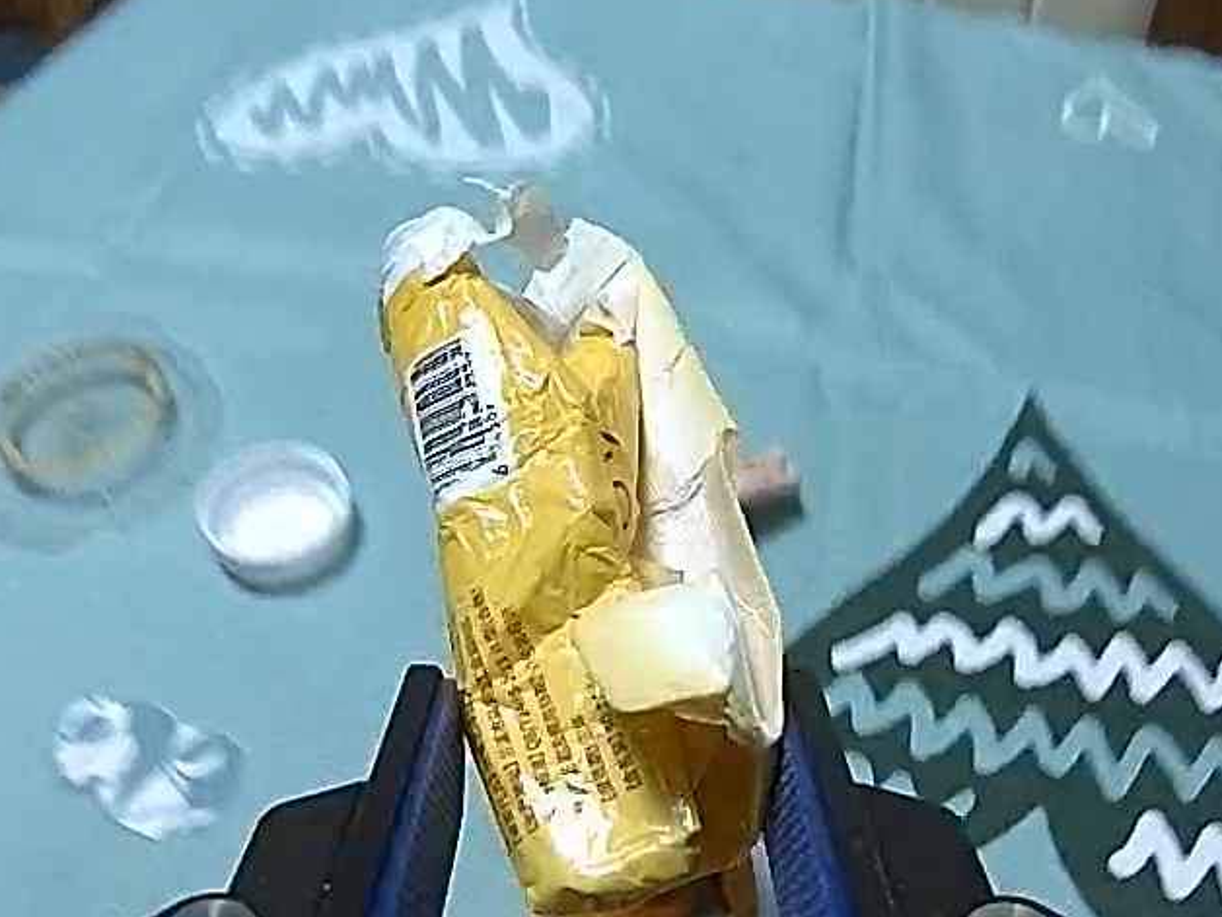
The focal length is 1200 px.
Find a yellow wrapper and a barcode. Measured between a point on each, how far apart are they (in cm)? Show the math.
Yellow wrapper: pixel (617, 637), depth ≈ 11.4 cm
Barcode: pixel (467, 452), depth ≈ 13.2 cm
Offset across the image ≈ 2.4 cm
Depth offset = 13.2 - 11.4 = 1.8 cm
Total distance = sqrt(offset across the image^2 + depth offset^2) = sqrt(2.4^2 + 1.8^2) = 3.0 cm
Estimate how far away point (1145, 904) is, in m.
0.231
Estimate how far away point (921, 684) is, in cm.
27.5
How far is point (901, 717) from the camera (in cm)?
26.9
